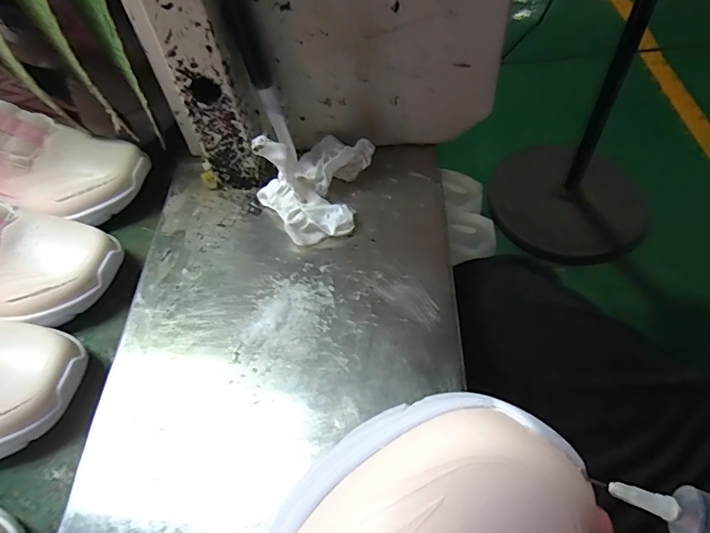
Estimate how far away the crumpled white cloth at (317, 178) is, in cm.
37.9
